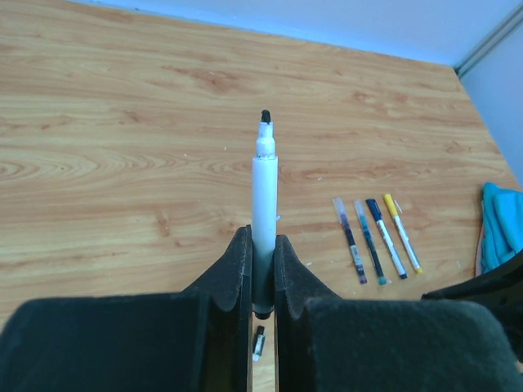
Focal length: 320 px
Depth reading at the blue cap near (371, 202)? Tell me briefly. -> Approximately 54.2cm.
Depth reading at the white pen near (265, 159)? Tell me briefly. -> Approximately 10.7cm.
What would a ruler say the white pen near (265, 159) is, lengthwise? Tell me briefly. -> around 7.8cm
